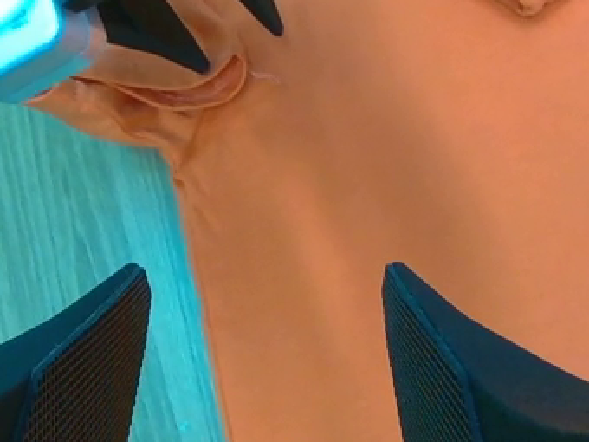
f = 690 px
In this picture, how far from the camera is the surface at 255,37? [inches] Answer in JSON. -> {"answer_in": 14.2}
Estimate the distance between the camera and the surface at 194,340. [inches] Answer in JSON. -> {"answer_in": 13.4}
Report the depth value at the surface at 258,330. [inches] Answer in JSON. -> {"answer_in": 12.9}
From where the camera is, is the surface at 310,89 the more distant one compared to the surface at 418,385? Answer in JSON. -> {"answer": true}
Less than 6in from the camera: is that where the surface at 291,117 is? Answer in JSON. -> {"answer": false}
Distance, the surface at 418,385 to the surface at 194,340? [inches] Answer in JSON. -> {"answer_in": 9.4}
